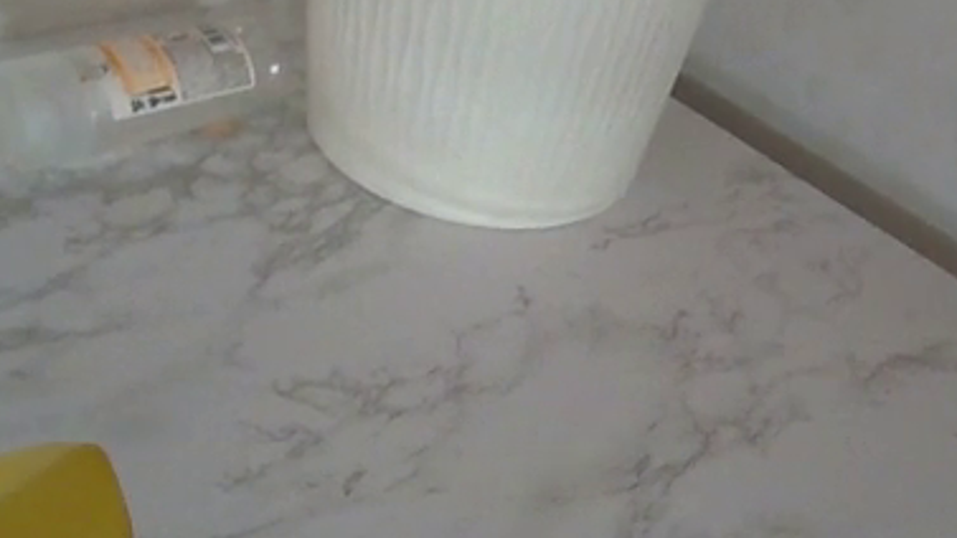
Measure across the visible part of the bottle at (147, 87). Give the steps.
True span ≈ 5.9 cm
Endpoints: (133, 29), (160, 135)
Apparent span = √((160 − 133)² + (135 − 29)²) = 109 px
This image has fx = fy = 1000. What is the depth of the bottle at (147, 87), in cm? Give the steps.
Distance = focal length × true span / apparent span = 1000 × 5.9 / 109 = 54.1 cm
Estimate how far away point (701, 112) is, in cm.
84.1
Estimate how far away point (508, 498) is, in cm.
42.7
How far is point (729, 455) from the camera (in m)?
0.481
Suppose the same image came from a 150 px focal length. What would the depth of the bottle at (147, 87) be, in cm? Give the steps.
Distance = focal length × true span / apparent span = 150 × 5.9 / 109 = 8.1 cm
